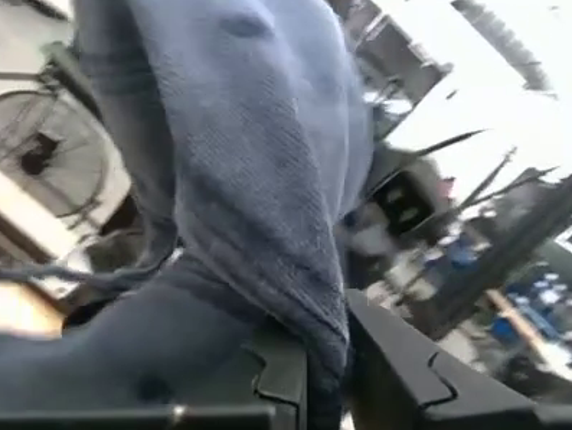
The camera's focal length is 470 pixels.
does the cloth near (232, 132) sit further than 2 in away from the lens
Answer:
yes
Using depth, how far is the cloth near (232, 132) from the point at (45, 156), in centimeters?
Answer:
201.7 cm
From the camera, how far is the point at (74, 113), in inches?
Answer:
72.9 in
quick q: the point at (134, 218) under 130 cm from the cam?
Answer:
yes
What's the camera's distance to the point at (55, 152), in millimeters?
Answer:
1865 mm
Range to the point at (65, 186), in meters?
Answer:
1.910 m
